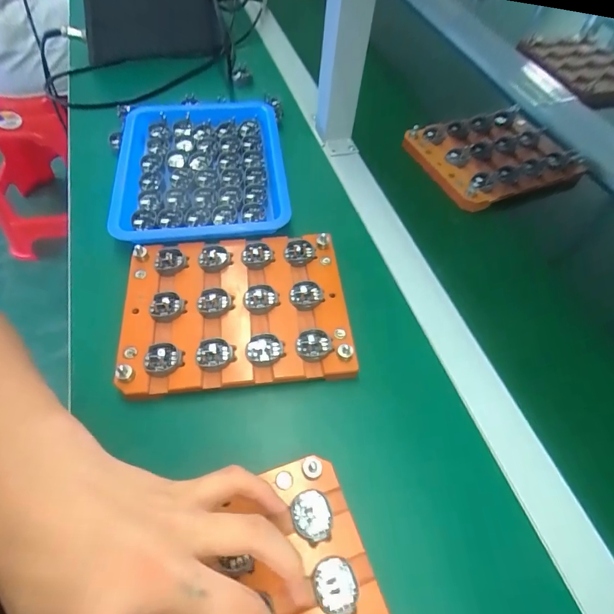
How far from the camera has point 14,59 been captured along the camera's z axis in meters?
0.86

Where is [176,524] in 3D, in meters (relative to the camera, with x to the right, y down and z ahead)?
(-0.064, 0.107, 0.197)

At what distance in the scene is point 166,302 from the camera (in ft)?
1.12

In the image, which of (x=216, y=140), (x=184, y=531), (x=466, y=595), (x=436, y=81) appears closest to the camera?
(x=184, y=531)

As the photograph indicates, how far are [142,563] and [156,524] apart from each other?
0.67 inches

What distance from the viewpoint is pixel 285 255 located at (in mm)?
381

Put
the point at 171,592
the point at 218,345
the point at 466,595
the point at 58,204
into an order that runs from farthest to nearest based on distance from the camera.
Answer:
the point at 58,204, the point at 466,595, the point at 218,345, the point at 171,592

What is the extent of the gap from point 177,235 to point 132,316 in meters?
0.09

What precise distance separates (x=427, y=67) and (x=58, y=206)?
1484 mm

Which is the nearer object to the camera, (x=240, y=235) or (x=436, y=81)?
(x=240, y=235)

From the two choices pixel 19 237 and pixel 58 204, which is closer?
pixel 19 237

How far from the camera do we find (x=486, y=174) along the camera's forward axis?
1.526ft

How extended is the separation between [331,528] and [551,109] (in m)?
0.64

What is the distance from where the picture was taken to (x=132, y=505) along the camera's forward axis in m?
0.20

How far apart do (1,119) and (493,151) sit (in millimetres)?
1102

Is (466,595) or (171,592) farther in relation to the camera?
(466,595)

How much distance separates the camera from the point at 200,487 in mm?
220

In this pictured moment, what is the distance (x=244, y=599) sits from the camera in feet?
0.59

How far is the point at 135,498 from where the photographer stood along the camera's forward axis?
0.658 feet

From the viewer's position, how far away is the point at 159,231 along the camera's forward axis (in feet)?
1.24

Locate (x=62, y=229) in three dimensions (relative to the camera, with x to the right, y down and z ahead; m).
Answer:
(-0.722, -0.228, 1.181)

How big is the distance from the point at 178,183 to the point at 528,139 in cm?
44.7

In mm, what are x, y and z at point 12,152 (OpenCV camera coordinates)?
(-974, -512, 1326)
